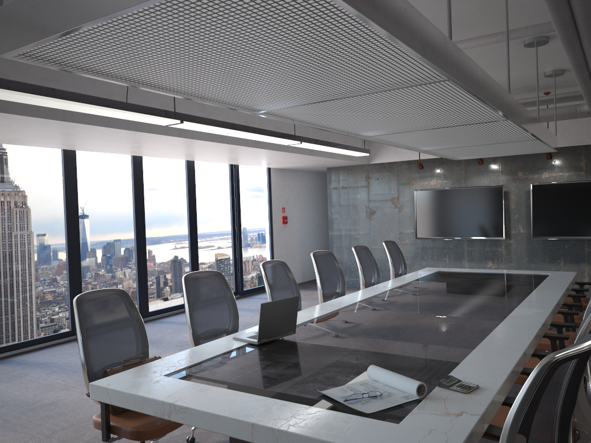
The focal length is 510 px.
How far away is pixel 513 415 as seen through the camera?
1.64 m

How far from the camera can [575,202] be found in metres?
8.35

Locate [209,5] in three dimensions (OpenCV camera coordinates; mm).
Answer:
(-285, -714, 1690)

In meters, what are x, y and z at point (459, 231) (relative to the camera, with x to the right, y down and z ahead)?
(3.01, 0.19, 9.38)

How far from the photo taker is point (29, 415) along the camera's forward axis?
14.1 feet

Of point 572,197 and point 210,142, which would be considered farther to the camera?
point 572,197

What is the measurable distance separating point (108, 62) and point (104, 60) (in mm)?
30

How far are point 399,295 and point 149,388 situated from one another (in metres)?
3.10

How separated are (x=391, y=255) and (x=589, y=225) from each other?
12.0ft

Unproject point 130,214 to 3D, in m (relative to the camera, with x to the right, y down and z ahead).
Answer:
(-2.51, -0.10, 7.79)

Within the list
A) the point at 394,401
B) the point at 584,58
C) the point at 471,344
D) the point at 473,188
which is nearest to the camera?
the point at 394,401

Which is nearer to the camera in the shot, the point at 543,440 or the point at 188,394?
the point at 543,440

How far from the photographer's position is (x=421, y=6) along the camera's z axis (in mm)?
4402

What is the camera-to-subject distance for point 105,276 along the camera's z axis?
7399mm

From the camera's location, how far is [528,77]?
7021 millimetres

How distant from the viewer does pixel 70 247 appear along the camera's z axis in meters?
6.92

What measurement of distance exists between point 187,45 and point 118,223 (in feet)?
19.6

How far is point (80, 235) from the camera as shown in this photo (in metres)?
7.07

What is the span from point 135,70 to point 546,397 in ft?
7.25

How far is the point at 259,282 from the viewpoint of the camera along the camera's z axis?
34.0 feet

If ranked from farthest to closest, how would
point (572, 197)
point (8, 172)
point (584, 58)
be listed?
1. point (572, 197)
2. point (8, 172)
3. point (584, 58)

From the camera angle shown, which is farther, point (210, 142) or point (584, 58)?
point (210, 142)

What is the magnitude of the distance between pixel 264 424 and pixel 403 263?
17.9ft
